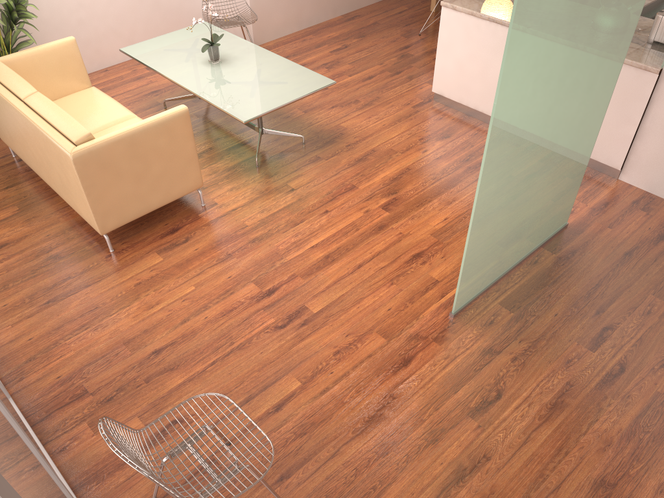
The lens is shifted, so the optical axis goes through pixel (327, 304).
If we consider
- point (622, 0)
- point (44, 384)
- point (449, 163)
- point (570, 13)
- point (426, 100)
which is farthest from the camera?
point (426, 100)

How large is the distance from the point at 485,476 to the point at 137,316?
2277 mm

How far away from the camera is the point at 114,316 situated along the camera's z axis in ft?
11.9

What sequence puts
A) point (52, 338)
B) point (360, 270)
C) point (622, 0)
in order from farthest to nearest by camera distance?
1. point (360, 270)
2. point (52, 338)
3. point (622, 0)

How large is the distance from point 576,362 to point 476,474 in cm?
98

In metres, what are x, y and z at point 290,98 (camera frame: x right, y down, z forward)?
(-0.29, -1.60, 4.45)

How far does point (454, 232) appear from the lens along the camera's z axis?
4153 millimetres

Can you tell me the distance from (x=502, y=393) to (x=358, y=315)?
0.98 meters

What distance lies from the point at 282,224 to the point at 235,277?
2.10 feet

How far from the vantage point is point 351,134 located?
5141mm

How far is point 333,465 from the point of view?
9.47ft

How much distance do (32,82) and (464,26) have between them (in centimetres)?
363

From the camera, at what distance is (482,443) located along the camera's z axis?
296cm

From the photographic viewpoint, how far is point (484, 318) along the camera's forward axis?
356cm

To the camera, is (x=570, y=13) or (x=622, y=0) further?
(x=622, y=0)

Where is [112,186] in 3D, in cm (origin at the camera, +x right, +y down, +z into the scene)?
(-143, -78, 379)

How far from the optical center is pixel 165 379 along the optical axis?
328 centimetres

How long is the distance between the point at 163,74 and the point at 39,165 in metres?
1.29

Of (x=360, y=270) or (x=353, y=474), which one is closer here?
(x=353, y=474)

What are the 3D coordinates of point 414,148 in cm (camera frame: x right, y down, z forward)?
(75, -135, 496)

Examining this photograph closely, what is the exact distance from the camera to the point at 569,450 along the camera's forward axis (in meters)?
2.92

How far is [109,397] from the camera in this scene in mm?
3201
